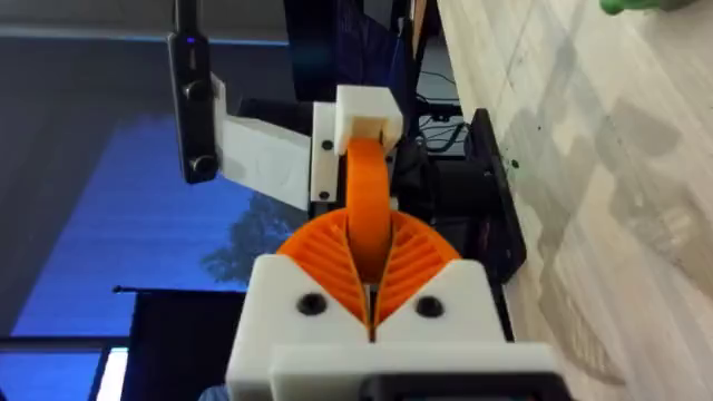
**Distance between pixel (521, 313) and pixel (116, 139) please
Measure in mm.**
2239 mm.

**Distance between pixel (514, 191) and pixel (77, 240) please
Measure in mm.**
1929 mm.

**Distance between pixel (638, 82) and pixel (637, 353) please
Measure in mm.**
159 mm.

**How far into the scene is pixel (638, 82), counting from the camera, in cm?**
24.0 cm.

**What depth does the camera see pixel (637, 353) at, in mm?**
235 mm.

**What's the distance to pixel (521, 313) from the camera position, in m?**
0.382 m.

